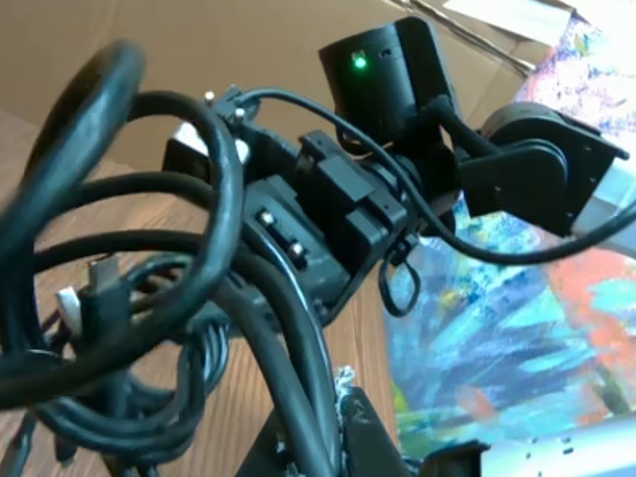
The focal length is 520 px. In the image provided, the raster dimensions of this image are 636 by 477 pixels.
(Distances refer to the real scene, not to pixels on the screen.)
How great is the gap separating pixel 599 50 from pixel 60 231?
80.2 cm

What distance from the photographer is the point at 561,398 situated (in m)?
1.089

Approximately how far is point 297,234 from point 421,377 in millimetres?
920

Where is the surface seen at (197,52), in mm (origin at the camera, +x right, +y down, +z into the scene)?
(-183, -282, 791)

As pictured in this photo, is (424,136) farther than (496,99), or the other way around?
(496,99)

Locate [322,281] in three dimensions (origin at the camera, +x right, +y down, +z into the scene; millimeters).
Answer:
(2, 19, 237)

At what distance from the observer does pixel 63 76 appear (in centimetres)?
82.0

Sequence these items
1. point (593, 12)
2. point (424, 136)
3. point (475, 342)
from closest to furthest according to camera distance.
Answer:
point (424, 136) < point (593, 12) < point (475, 342)

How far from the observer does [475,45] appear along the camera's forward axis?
76.5cm

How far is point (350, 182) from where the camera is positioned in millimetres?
241

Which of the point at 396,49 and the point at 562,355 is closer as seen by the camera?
the point at 396,49

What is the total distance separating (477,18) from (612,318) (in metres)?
0.635

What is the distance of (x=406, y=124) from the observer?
0.300 m

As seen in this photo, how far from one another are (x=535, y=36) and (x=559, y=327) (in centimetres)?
56.0

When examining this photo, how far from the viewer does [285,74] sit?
0.798 meters

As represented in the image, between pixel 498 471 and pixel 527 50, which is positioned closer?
pixel 498 471

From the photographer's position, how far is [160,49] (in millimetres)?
792

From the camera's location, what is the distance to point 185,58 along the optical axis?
2.610 feet

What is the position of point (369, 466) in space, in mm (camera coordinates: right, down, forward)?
(6, 28, 65)

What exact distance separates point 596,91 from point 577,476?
0.655 metres

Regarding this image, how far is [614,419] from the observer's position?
0.369 m

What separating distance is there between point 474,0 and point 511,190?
0.565 m

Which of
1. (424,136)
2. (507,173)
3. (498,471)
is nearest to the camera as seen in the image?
(507,173)
